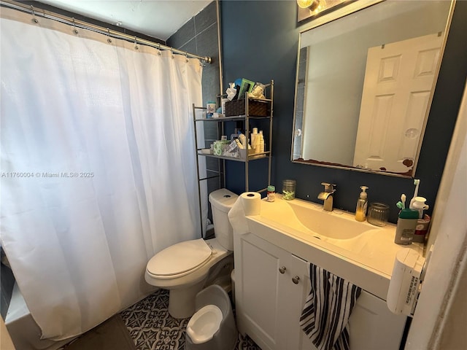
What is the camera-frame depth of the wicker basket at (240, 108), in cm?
123.6
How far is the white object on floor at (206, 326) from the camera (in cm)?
124.6
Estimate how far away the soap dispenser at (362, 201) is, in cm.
94.0
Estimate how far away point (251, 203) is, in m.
1.002
